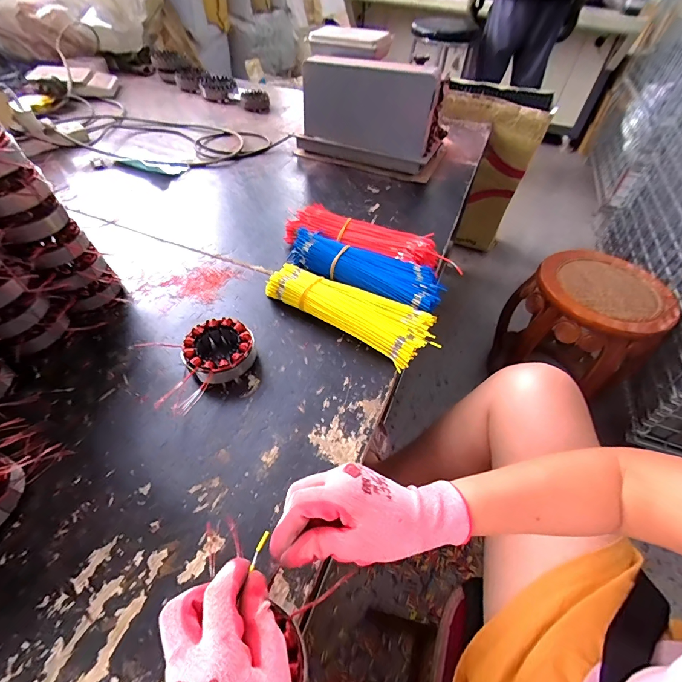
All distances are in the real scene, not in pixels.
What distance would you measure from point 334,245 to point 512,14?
5.521 ft

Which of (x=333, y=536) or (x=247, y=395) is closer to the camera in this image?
(x=333, y=536)

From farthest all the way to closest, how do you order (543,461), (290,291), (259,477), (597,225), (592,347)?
1. (597,225)
2. (592,347)
3. (290,291)
4. (259,477)
5. (543,461)

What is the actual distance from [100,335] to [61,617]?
332 millimetres

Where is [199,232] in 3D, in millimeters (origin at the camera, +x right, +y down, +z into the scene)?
(-262, -201, 665)

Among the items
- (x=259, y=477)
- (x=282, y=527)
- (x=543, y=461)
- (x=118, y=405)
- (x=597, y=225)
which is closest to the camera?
(x=282, y=527)

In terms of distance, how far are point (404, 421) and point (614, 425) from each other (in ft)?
1.918

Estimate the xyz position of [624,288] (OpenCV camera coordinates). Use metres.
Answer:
(0.698, -0.129, 0.885)

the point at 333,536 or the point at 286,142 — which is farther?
the point at 286,142

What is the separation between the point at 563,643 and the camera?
1.069 ft

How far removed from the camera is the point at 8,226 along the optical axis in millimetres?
414

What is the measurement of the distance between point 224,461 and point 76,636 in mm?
172

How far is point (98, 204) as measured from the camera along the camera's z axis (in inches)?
30.35

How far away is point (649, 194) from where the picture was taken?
3.750ft

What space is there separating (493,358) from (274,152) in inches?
36.09

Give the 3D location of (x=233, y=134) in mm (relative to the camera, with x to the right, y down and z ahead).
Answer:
(-281, -537, 935)

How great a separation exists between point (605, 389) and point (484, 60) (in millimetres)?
1744

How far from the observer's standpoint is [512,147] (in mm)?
1143

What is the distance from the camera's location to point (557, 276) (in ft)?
3.004

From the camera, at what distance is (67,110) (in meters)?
1.002

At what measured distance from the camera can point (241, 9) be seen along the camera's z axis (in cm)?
182.2

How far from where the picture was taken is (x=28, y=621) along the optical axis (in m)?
0.299

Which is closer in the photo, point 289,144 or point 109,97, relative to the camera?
point 289,144
